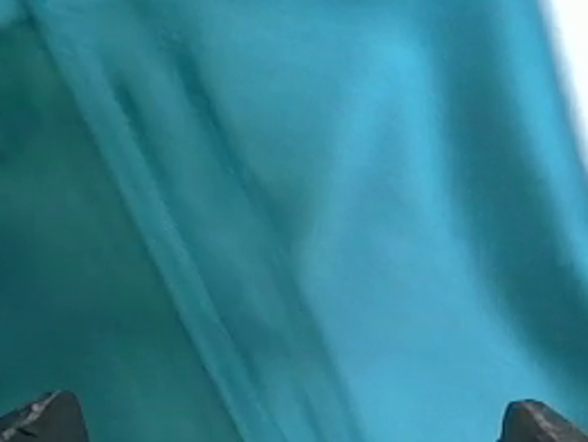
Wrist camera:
Input: distance from camera to the point at [201, 352]?
Output: ~21.9 cm.
Input: How far off is the napkin at [291, 154] from whoever took this picture?
Output: ~22.3 cm.
Input: What's the range from the camera to the point at [73, 228]?
Output: ~20.9 cm.
Input: Compute the depth of the point at [372, 89] in camera coordinates.
Output: ~22.8 cm.
Input: Need depth of the point at [275, 25] from the camera.
Output: ~22.2 cm.
Input: Estimate the true distance between the point at [372, 89] and the napkin at [291, 154].
Output: ~2.7 cm.
